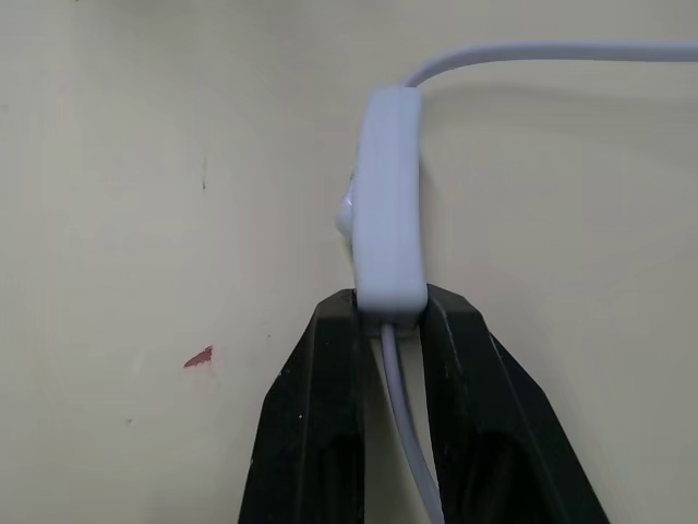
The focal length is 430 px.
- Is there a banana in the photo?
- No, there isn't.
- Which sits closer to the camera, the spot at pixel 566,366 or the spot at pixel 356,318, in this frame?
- the spot at pixel 356,318
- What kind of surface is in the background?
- It is a plain, pale off-white surface with a few small marks on it.
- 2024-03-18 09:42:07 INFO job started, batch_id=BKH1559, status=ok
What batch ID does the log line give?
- BKH1559
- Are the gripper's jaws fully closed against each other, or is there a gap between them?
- There is a gap between the jaws, so they are partly open.
